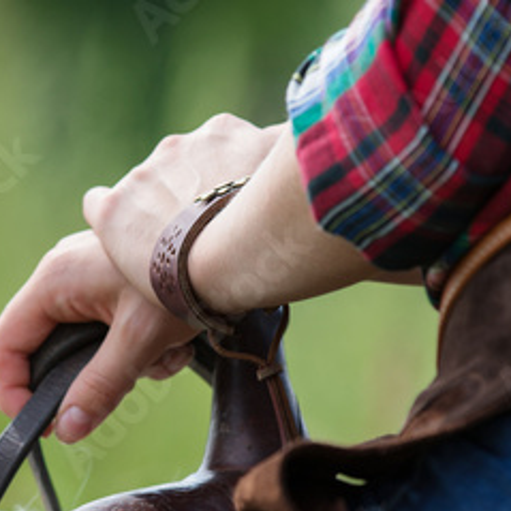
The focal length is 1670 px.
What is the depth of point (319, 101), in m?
0.715
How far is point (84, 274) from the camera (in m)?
0.921
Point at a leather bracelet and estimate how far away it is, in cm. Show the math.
Location: (178, 259)
Opposite edges: (180, 317), (204, 193)
Apparent size = √((204 − 180)² + (317 − 193)²) = 126 px
Physical size ≈ 6.3 cm
Distance = focal length × physical size ÷ apparent size = 1670 × 6.3 ÷ 126 = 83.5 cm
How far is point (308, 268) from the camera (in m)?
0.773
